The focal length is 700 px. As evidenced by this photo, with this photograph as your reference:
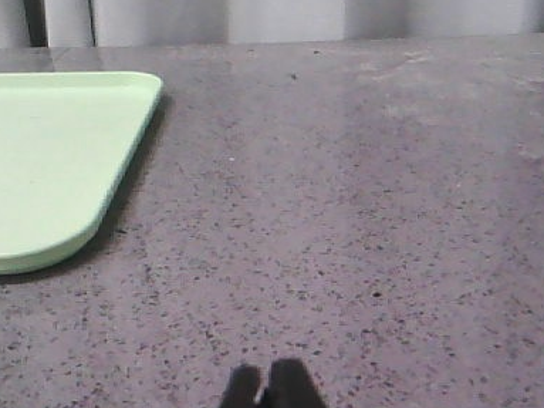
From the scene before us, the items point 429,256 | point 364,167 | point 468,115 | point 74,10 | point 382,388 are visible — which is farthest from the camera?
point 74,10

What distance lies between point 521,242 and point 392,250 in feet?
0.185

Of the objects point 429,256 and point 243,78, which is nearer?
point 429,256

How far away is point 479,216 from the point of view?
0.327 meters

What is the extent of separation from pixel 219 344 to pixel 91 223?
0.090m

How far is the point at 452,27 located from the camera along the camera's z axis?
0.647 m

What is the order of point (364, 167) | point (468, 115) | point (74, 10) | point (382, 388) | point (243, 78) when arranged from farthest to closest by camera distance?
point (74, 10) > point (243, 78) > point (468, 115) > point (364, 167) > point (382, 388)

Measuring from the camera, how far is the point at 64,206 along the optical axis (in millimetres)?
342

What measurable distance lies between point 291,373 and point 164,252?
0.203 metres

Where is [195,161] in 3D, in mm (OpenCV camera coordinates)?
(-43, -24, 396)

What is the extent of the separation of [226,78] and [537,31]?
301 mm

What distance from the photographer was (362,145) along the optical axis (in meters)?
0.409

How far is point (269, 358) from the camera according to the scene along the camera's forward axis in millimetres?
238

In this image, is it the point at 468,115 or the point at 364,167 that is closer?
the point at 364,167

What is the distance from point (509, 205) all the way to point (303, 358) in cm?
15.2

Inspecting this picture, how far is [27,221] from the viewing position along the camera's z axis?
0.330 m

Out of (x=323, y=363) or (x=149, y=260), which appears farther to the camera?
(x=149, y=260)

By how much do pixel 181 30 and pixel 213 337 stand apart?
0.459 meters

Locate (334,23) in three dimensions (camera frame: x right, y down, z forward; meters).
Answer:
(0.057, -0.164, 0.645)

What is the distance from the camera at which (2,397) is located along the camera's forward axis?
22.5 cm

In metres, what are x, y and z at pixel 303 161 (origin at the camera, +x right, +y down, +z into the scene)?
(0.017, -0.024, 0.392)

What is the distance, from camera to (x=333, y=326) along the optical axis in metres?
0.254

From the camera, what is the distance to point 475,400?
21.8 cm
